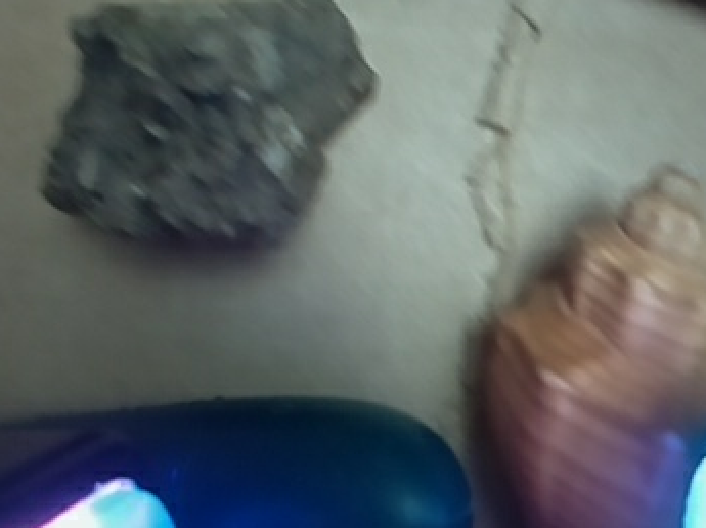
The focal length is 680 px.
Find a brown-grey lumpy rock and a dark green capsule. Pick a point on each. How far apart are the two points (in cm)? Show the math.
Brown-grey lumpy rock: pixel (207, 111), depth ≈ 6.7 cm
Dark green capsule: pixel (310, 512), depth ≈ 8.0 cm
Difference across the image ≈ 4.6 cm
Depth difference = 8.0 - 6.7 = 1.3 cm
Straight-line distance = √(difference across the image² + depth difference²) = √(4.6² + 1.3²) = 4.8 cm
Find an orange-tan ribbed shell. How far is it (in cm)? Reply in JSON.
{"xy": [606, 400], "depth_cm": 7.3}
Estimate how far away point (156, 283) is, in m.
0.094
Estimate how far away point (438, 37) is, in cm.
9.6
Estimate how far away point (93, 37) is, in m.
0.073
